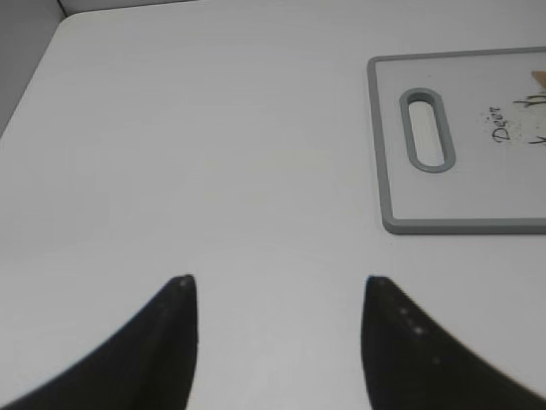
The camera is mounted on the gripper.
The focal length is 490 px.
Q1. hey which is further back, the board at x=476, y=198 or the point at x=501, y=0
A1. point at x=501, y=0

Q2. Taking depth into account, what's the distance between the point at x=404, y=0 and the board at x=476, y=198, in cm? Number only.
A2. 31.3

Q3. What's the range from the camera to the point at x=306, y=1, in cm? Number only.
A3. 62.0

